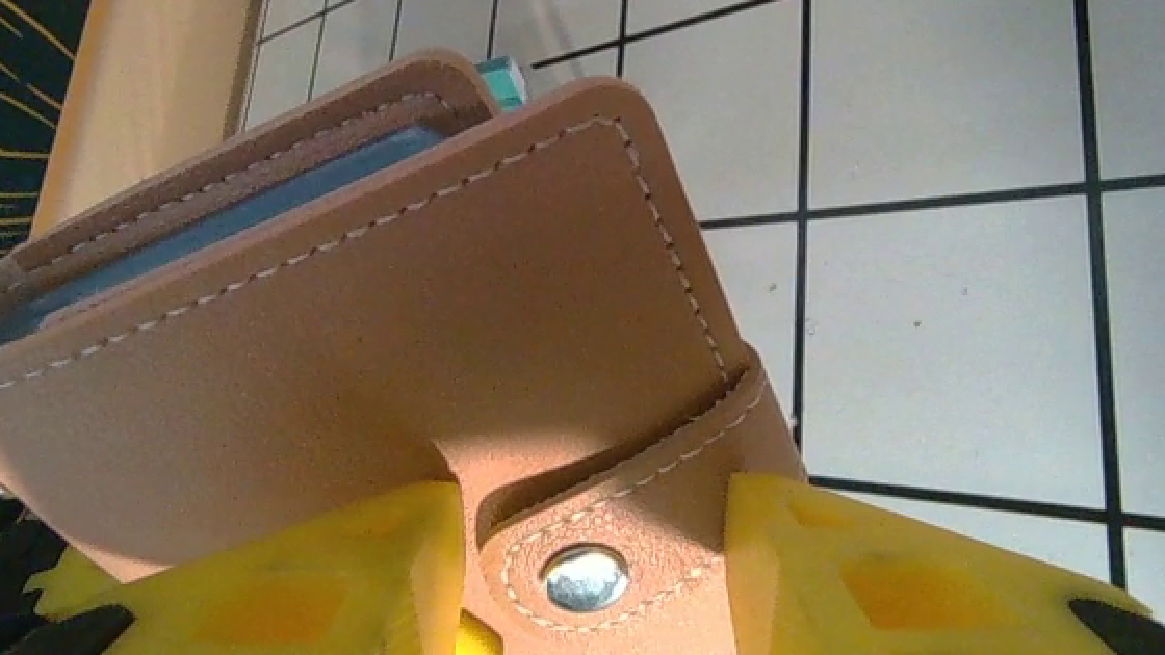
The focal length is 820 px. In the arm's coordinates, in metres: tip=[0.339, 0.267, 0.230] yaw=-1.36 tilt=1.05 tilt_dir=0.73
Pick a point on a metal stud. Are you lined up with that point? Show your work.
Metal stud: at (587, 572)
Spot straight below the gripper: (589, 521)
Offset right in the image ≈ -0.001 m
Offset up in the image ≈ -0.006 m
Image right, in the arm's axes = (cos(yaw), sin(yaw)) = (cos(-1.36), sin(-1.36)) = (0.209, -0.978)
Image up, in the arm's axes = (-sin(yaw), cos(yaw)) = (0.978, 0.209)
Move = offset right · image right + offset up · image up = -0.001 · (0.209, -0.978) + (-0.006) · (0.978, 0.209) = (-0.006, 0.000) m
Target = tip + move = (0.339, 0.267) + (-0.006, 0.000) = (0.333, 0.267) m
Length of the move = √((-0.006)² + 0.000²) = 0.006 m
Lined up (within 0.02 m)? 0.006 < 0.02, so yes
